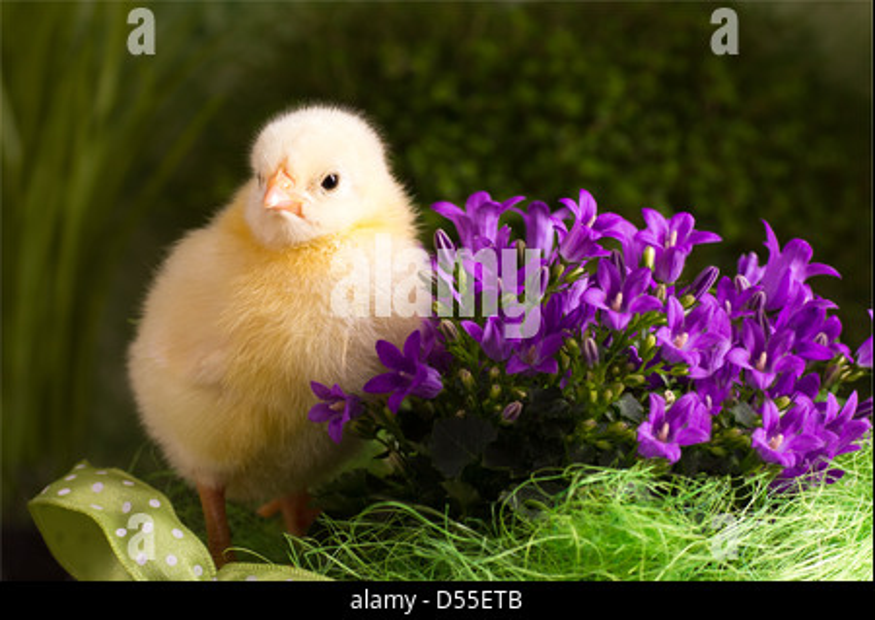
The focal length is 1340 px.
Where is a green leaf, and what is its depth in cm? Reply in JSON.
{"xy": [459, 444], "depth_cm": 28.6}
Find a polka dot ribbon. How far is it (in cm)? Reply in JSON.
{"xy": [129, 531], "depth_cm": 29.0}
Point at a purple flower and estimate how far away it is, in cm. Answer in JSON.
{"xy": [788, 271], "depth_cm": 30.7}
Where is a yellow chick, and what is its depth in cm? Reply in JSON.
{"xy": [273, 317], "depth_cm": 29.9}
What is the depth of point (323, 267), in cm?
30.0
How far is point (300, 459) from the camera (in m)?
0.312
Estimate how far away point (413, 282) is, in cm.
30.4
